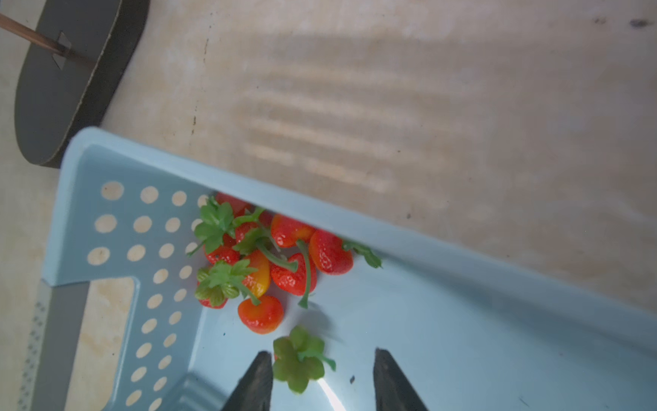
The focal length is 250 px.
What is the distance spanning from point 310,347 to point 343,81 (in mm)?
139

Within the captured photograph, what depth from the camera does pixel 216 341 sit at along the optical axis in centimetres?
17.2

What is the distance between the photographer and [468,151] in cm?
12.1

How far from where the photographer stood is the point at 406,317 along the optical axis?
126 millimetres

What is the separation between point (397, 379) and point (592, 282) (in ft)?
0.306

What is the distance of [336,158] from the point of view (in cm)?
14.7

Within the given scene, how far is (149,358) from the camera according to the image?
0.145 metres

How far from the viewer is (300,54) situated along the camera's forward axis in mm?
158

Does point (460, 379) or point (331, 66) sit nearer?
point (460, 379)

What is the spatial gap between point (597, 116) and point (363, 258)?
4.45 inches

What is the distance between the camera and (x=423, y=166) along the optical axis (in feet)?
0.423

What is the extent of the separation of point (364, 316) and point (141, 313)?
0.392 feet

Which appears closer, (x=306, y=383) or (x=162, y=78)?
(x=306, y=383)

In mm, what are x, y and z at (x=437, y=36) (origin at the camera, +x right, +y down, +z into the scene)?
(55, -79, 128)

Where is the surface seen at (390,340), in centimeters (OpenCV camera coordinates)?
(3.1, 6.4, 12.8)

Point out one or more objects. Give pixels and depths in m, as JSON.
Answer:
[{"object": "strawberries", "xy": [330, 253], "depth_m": 0.127}]

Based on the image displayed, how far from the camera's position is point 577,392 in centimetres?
10.0
